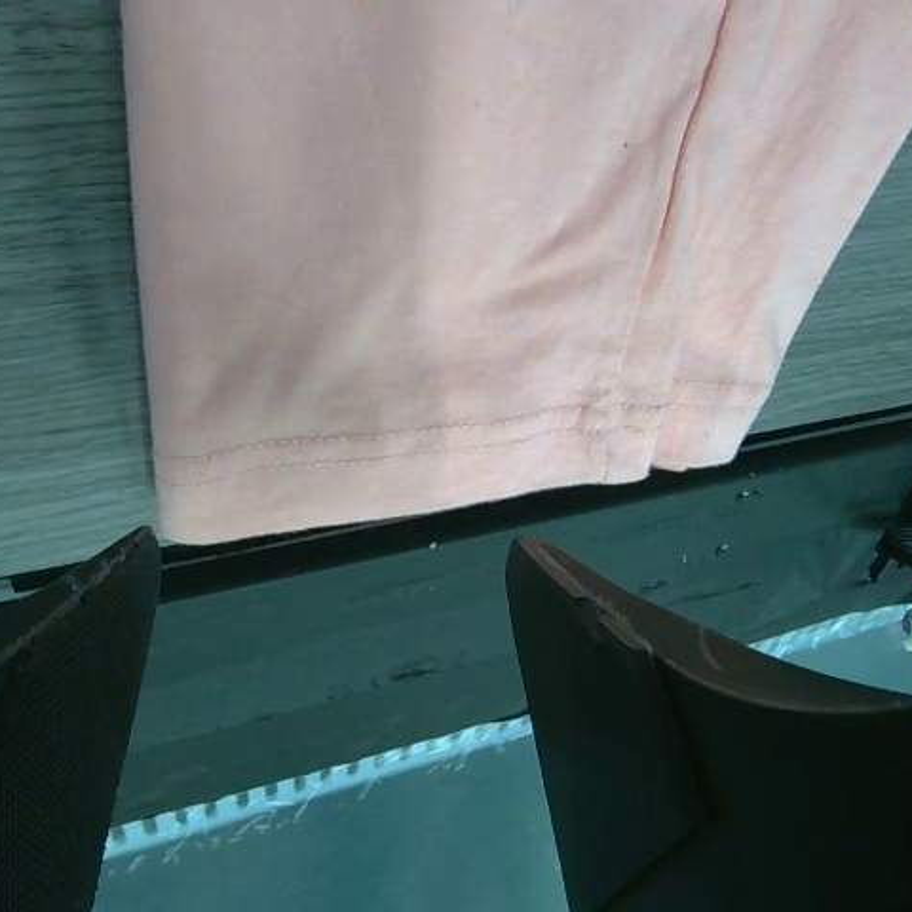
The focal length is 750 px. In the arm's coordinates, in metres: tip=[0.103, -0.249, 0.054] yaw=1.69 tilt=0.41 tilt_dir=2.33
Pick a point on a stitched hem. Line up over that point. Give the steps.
Stitched hem: at (390, 449)
Going straight down, the gripper lands at: (296, 467)
Gap right in the image ≈ 0.023 m
Gap up in the image ≈ -0.001 m
Image right, in the arm's axes = (cos(yaw), sin(yaw)) = (cos(1.69), sin(1.69)) = (-0.119, 0.993)
Image up, in the arm's axes = (-sin(yaw), cos(yaw)) = (-0.993, -0.119)
Move = gap right × image right + gap up × image up = 0.023 × (-0.119, 0.993) + (-0.001) × (-0.993, -0.119) = (-0.002, 0.023) m
New position = tip + move = (0.103, -0.249) + (-0.002, 0.023) = (0.101, -0.226) m
Length of the move = √((-0.002)² + 0.023²) = 0.023 m
Lined up to begin with (within 0.02 m)? 0.023 ≥ 0.02, so no
